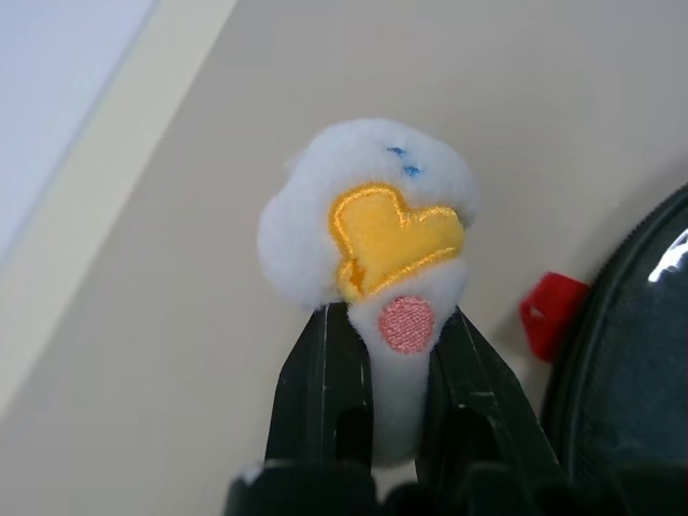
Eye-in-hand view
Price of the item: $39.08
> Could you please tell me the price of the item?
The price of the item is $39.08.
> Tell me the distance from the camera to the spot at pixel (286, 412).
6.3 cm
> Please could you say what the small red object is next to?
The small red object is next to the dark, shiny, rounded object at the right edge.
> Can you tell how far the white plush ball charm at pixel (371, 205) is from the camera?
7.7 cm
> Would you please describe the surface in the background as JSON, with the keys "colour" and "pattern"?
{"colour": "beige-grey", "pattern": "plain"}
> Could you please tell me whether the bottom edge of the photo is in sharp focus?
No, the dark parts along the bottom edge look blurry.
